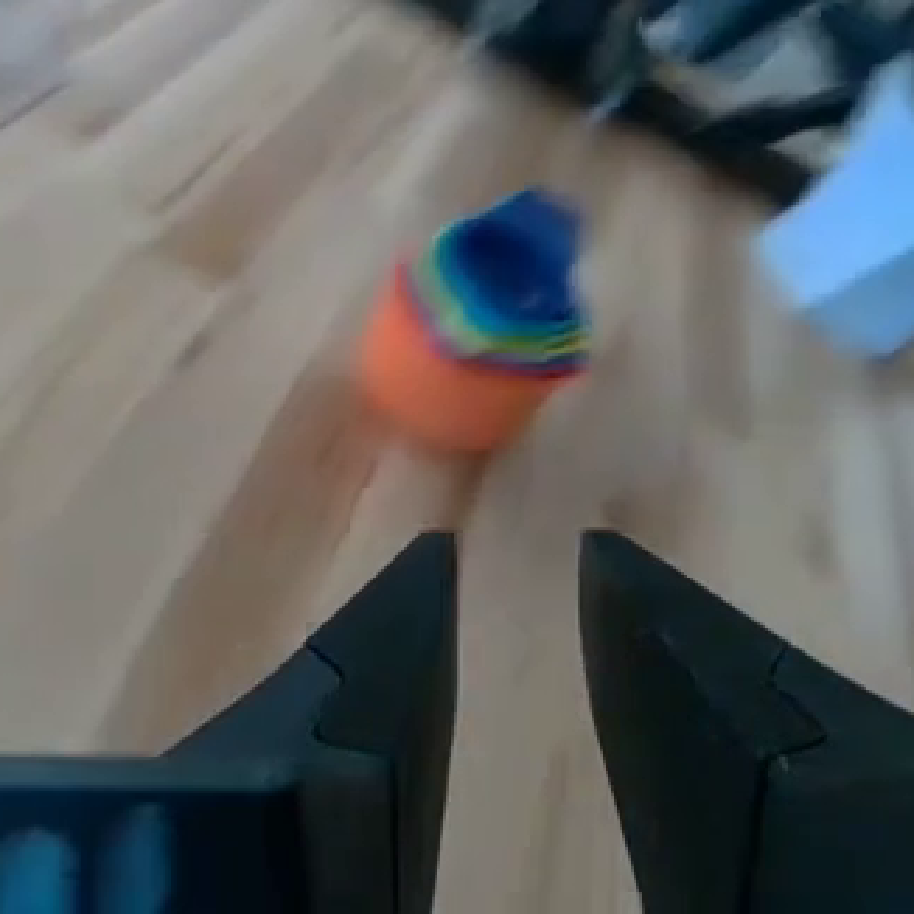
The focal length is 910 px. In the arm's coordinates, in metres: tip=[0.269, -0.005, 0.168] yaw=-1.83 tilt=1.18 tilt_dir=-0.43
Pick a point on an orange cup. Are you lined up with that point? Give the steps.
Orange cup: at (461, 405)
Going straight down, the gripper lands: below the image
Offset right in the image ≈ 0.054 m
Offset up in the image ≈ 0.192 m
Image right, in the arm's axes = (cos(yaw), sin(yaw)) = (cos(-1.83), sin(-1.83)) = (-0.256, -0.967)
Image up, in the arm's axes = (-sin(yaw), cos(yaw)) = (0.967, -0.256)
Move = offset right × image right + offset up × image up = 0.054 × (-0.256, -0.967) + 0.192 × (0.967, -0.256) = (0.172, -0.101) m
Goal = tip + move = (0.269, -0.005) + (0.172, -0.101) = (0.441, -0.106) m
Length of the move = √(0.172² + (-0.101)²) = 0.199 m
Lined up (within 0.02 m)? 0.199 ≥ 0.02, so no
